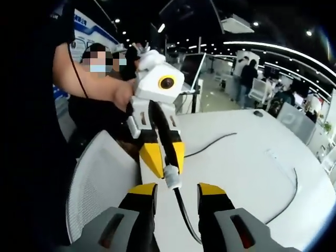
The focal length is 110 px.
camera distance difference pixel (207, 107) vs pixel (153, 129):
102 inches
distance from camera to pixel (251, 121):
26 inches
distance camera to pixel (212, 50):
146 inches
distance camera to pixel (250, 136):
20 inches
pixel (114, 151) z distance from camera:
13 inches
